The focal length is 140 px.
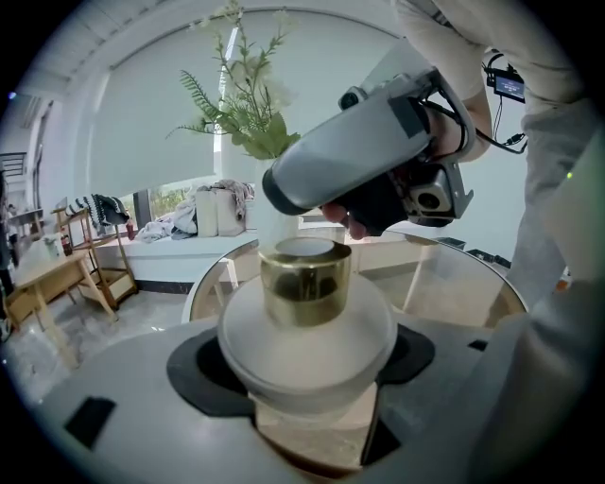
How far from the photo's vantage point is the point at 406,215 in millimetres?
114

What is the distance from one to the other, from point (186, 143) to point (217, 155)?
26.8 cm

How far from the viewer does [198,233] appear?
0.694 metres

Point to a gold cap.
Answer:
(305, 281)

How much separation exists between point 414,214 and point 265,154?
0.206m

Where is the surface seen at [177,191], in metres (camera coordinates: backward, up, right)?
(-0.912, 0.399, -1.040)

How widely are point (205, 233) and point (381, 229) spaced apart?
84.3cm

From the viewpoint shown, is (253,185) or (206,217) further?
(253,185)

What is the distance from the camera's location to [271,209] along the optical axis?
0.733ft

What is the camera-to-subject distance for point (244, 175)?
82.9cm

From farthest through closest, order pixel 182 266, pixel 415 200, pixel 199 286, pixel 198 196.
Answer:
pixel 182 266 > pixel 198 196 > pixel 199 286 > pixel 415 200

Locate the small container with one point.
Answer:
(307, 336)

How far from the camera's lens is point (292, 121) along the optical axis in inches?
30.53

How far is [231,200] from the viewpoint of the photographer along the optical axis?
689mm

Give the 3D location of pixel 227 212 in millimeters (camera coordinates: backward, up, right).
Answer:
(-683, 144, -397)

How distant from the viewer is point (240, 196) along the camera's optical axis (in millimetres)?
716

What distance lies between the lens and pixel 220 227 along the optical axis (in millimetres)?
699

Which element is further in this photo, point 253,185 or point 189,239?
point 253,185

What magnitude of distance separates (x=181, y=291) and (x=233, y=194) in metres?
0.769
